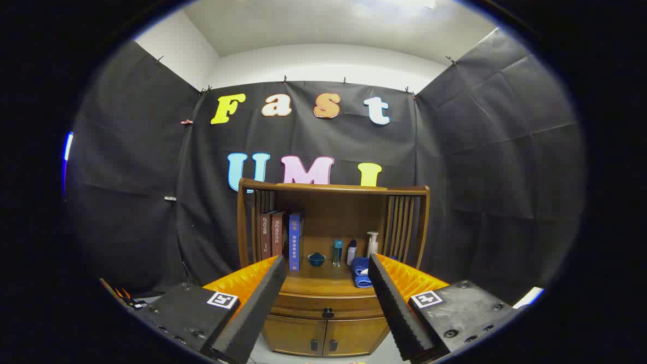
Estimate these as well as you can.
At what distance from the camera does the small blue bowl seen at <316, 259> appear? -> 69 centimetres
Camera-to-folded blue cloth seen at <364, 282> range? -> 49 centimetres
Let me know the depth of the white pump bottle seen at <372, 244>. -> 71 centimetres
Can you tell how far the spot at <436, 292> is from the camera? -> 6 centimetres
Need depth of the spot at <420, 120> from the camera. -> 117 centimetres
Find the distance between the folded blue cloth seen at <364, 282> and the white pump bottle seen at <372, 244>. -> 24 centimetres
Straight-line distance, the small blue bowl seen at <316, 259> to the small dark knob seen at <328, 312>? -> 29 centimetres
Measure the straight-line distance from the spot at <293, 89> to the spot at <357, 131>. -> 66 centimetres
